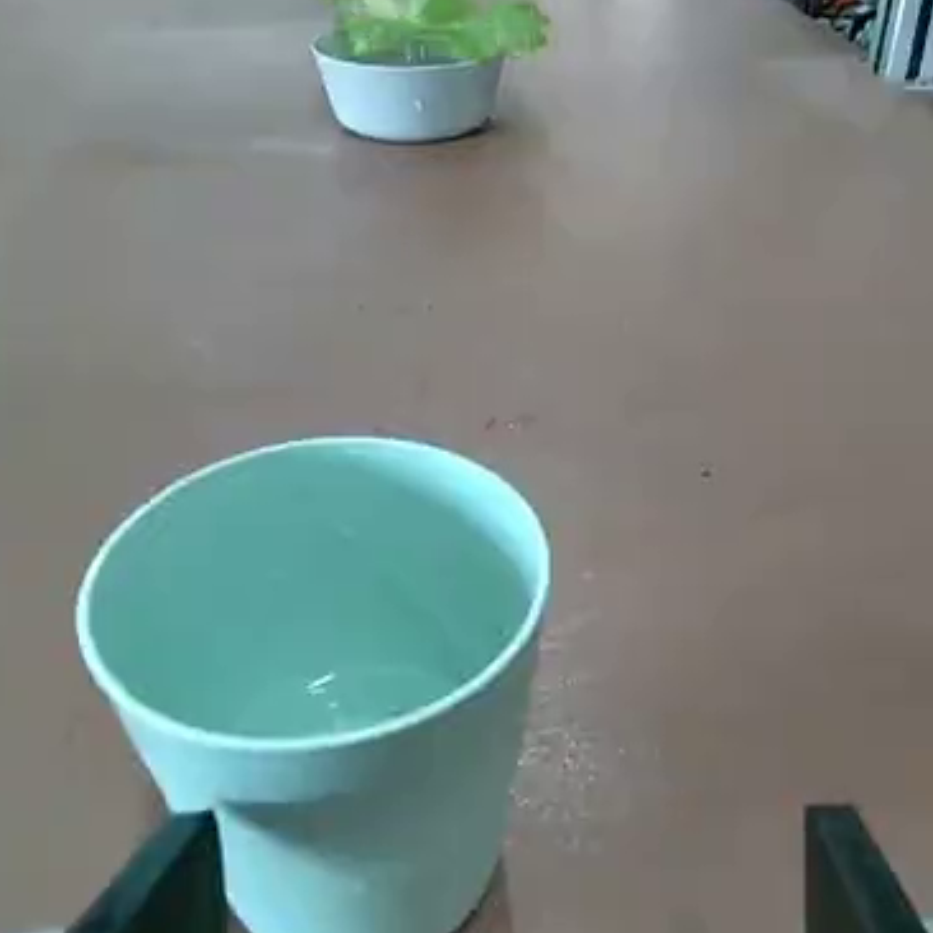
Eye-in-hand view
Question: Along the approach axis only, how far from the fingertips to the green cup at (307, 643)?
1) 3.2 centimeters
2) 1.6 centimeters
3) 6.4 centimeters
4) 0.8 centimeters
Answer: 3) 6.4 centimeters

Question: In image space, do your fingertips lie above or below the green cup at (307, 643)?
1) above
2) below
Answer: 2) below

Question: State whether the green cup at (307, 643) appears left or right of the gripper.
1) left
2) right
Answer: 1) left

